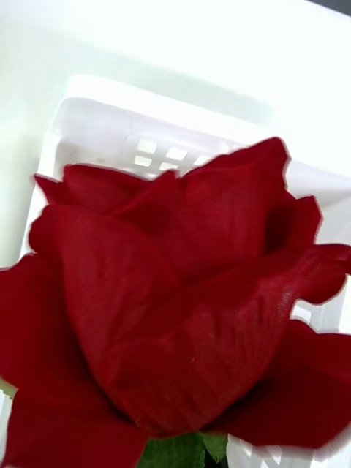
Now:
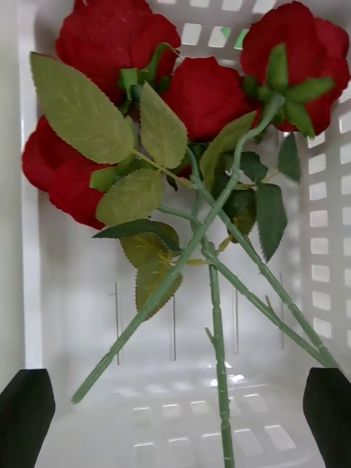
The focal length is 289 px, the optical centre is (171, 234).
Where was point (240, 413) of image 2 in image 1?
out of view
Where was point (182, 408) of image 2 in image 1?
out of view
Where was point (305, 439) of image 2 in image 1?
out of view
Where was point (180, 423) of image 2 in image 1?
out of view
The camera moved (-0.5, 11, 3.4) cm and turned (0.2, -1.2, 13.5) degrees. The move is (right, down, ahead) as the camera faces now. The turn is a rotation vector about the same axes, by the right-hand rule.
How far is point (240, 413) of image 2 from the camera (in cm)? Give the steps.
Match in image 1: out of view, so can't triangulate
Depth by eye ≈ 24.1 cm
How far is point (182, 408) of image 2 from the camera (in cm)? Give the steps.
Match in image 1: out of view, so can't triangulate
Depth by eye ≈ 24.8 cm
